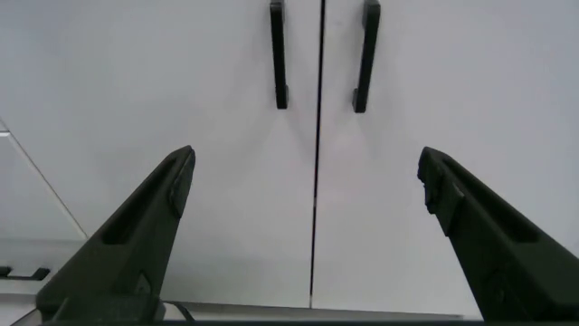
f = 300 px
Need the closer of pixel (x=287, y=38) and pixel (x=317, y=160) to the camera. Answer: pixel (x=287, y=38)
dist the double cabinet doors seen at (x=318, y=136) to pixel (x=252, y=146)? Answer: 75 millimeters
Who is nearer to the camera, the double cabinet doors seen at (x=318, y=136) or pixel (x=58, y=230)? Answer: the double cabinet doors seen at (x=318, y=136)
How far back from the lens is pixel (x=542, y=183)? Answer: 338 millimeters
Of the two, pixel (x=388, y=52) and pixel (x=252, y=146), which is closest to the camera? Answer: pixel (x=388, y=52)
